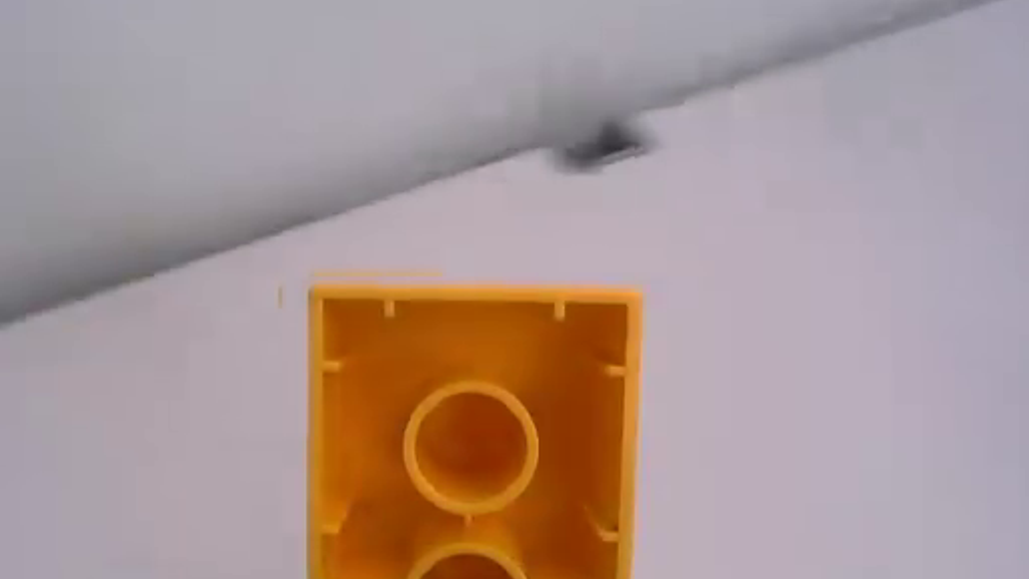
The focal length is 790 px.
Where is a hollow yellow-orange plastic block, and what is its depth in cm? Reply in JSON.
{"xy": [475, 411], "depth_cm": 8.3}
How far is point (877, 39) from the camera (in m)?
0.59
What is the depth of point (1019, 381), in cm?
41.2
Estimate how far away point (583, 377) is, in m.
0.08
